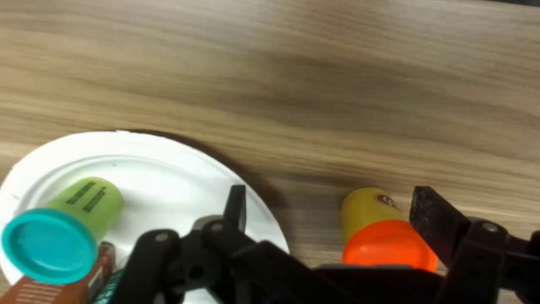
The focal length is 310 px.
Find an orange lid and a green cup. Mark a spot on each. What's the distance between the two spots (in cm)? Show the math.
Orange lid: pixel (387, 243), depth ≈ 16.6 cm
Green cup: pixel (53, 235), depth ≈ 17.6 cm
Difference across the image ≈ 18.6 cm
Depth difference = 17.6 - 16.6 = 1.0 cm
Total distance = sqrt(difference across the image^2 + depth difference^2) = sqrt(18.6^2 + 1.0^2) = 18.6 cm
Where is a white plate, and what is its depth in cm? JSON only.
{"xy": [173, 183], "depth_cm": 21.7}
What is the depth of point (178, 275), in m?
0.107
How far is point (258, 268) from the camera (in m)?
0.087
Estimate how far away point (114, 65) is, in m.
0.188
